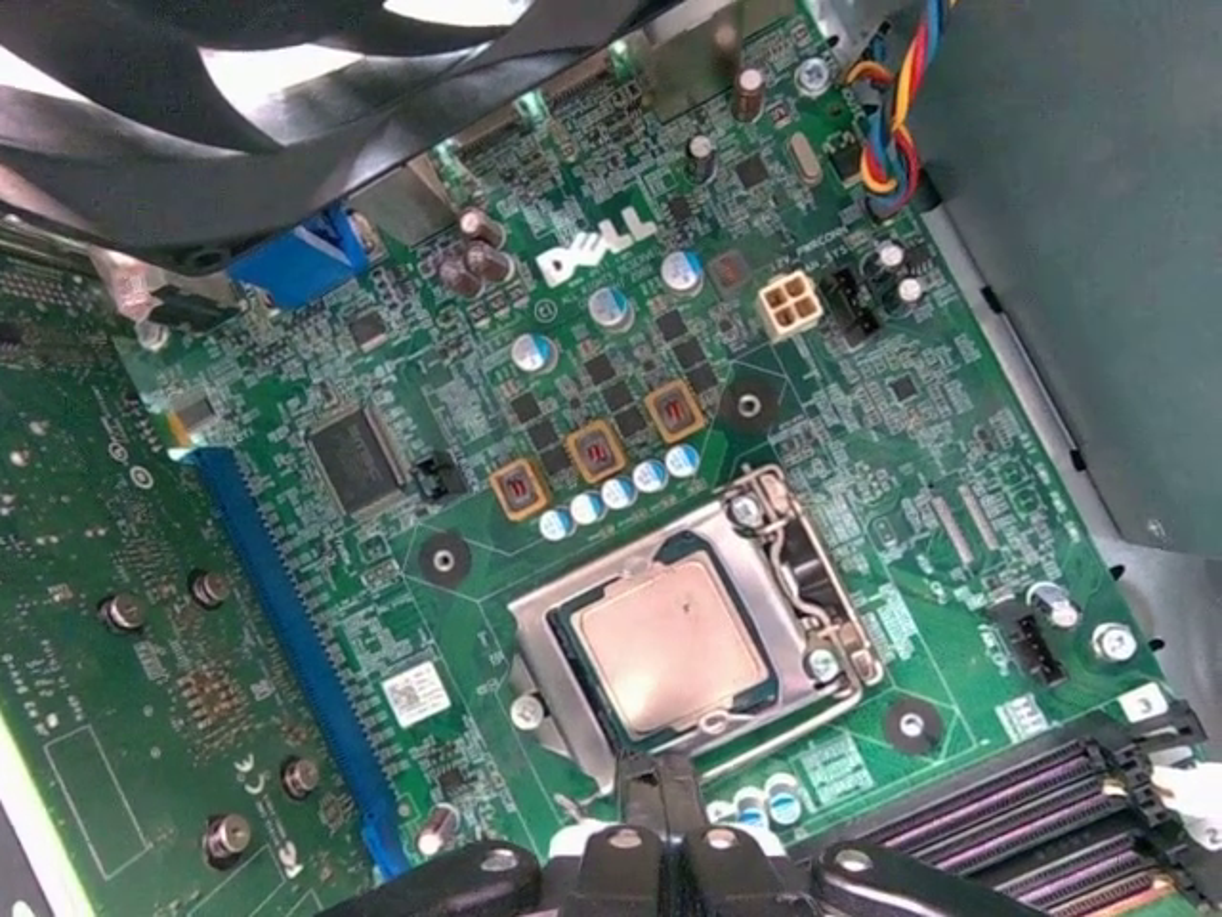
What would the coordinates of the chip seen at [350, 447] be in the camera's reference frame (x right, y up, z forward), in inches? (-2.3, 0.2, 6.7)
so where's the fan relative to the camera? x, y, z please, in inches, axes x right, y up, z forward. (-2.5, 1.6, 4.0)
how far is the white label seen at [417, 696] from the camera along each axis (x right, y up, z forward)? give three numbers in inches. (-1.7, -2.0, 6.7)
